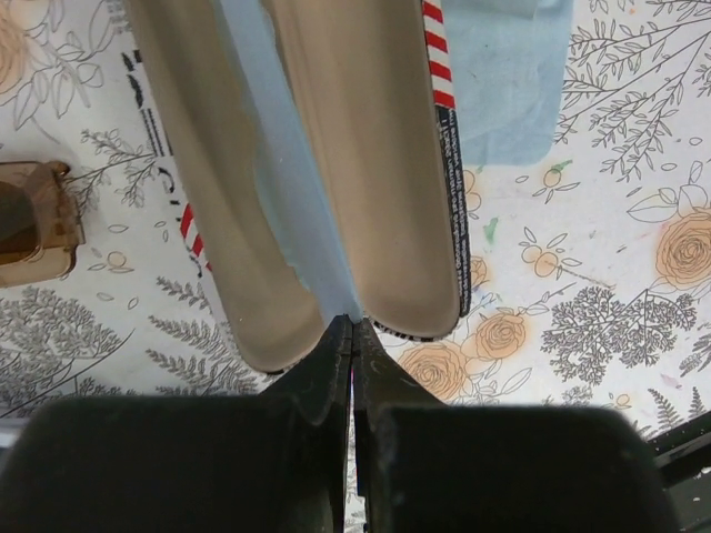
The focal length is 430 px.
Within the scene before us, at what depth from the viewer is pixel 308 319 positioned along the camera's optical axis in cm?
19.1

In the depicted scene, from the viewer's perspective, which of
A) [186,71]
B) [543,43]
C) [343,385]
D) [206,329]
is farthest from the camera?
[206,329]

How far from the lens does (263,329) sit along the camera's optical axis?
176 mm

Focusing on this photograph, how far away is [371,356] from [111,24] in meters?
0.158

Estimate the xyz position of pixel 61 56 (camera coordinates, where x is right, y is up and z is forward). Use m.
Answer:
(-0.112, 0.081, 0.162)

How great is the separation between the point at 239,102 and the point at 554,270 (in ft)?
0.539

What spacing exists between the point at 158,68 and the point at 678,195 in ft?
0.768

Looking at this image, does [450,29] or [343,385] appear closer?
[343,385]

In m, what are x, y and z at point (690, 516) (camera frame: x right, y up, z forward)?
(0.218, -0.161, 0.281)

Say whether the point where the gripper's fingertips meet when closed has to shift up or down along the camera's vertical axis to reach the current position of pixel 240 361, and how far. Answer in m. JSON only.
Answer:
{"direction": "down", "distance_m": 0.025}

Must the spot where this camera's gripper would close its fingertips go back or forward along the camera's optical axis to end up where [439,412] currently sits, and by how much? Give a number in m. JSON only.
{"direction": "back", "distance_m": 0.116}

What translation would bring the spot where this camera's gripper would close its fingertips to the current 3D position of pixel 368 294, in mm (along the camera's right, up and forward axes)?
(7, 9, 38)

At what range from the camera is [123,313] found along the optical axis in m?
0.198

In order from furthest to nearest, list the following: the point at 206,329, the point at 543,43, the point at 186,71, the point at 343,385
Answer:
1. the point at 206,329
2. the point at 543,43
3. the point at 186,71
4. the point at 343,385

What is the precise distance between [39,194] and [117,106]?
0.045 m

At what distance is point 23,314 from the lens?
7.60 inches

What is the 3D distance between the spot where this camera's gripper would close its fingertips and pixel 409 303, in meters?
0.033

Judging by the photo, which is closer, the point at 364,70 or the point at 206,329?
the point at 364,70

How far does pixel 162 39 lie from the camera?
0.148m

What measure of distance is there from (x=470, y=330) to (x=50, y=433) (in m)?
0.205

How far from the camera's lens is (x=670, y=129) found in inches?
7.69

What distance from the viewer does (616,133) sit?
193mm

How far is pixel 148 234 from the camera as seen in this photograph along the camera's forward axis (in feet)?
0.614

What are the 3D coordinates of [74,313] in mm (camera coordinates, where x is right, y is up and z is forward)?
(-128, -20, 195)

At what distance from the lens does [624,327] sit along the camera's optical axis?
0.228m

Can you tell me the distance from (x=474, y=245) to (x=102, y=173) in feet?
0.542

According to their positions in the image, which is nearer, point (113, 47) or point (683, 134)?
point (113, 47)
